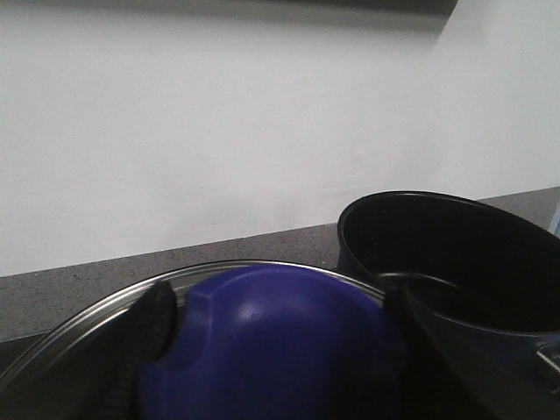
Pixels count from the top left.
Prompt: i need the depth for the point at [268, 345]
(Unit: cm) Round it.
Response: about 10 cm

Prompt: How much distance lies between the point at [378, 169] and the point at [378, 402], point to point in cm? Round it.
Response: about 53 cm

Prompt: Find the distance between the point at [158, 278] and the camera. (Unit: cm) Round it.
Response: about 18 cm

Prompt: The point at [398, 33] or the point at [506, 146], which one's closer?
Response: the point at [398, 33]

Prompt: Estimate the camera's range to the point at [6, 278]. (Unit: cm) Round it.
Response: about 44 cm

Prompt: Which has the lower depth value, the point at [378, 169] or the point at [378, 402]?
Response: the point at [378, 402]

